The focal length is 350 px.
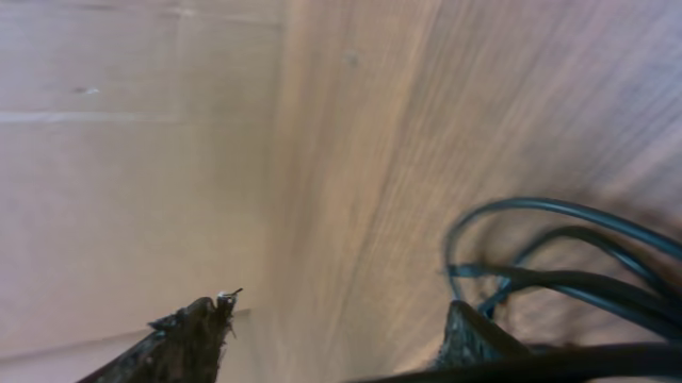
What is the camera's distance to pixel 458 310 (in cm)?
8.6

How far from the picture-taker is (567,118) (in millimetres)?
125

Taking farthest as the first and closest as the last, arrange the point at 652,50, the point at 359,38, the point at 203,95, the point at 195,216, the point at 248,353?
the point at 248,353 → the point at 195,216 → the point at 203,95 → the point at 359,38 → the point at 652,50

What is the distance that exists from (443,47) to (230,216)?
55.1cm

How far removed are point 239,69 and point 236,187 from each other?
0.730 ft

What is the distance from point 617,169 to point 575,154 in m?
0.01

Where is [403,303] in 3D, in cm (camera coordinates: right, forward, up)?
(4.5, 23.9, -7.9)

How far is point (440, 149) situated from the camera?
0.619 ft

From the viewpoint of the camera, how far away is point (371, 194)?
0.26 m

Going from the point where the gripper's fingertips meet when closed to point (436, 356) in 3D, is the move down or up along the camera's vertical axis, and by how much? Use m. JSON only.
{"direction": "down", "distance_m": 0.068}

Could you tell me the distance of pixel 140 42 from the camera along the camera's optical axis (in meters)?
0.38

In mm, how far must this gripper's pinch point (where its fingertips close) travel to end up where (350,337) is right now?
261

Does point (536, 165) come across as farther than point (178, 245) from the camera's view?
No

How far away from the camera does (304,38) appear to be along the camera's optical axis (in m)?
0.36

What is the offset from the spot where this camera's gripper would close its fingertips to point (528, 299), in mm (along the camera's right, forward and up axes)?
(82, 53, -13)

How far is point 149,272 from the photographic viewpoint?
700 millimetres

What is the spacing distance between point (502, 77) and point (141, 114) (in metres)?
0.44

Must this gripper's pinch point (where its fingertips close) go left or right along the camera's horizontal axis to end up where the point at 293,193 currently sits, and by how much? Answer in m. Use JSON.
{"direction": "left", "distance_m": 0.058}

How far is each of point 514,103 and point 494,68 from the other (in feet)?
0.06

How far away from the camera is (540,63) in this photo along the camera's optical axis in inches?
5.17

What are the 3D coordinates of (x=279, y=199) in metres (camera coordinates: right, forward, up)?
(-0.089, 0.527, -0.015)

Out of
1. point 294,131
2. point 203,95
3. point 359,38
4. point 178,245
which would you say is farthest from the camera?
point 178,245

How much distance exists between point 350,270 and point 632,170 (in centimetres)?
23.6

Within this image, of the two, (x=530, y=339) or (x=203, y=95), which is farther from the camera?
(x=203, y=95)

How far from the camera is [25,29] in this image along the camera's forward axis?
13.43 inches

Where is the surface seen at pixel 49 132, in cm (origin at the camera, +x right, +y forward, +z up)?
(-35.7, 42.4, 7.1)

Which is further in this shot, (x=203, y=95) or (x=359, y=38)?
(x=203, y=95)
